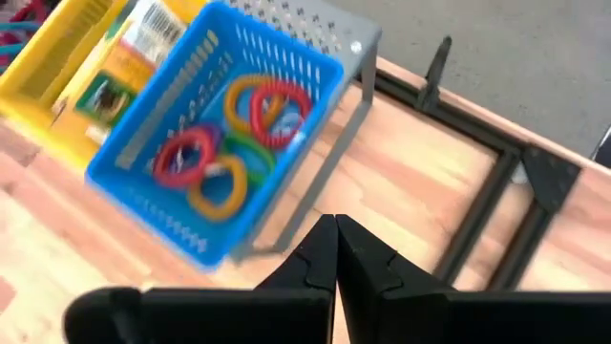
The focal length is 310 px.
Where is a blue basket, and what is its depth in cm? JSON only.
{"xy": [230, 47], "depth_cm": 24.8}
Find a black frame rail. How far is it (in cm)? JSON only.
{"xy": [552, 172], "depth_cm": 34.6}
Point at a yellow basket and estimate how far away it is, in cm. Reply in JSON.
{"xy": [34, 79], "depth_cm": 23.9}
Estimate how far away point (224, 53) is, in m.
0.247
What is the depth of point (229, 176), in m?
0.240
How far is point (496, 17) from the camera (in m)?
1.300
